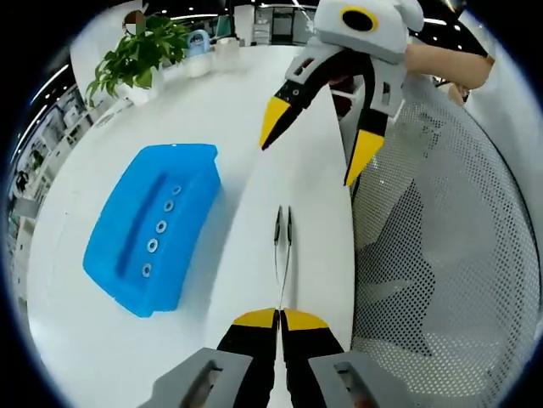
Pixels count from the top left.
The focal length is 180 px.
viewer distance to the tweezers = 175 mm
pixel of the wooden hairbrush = no wooden hairbrush in view
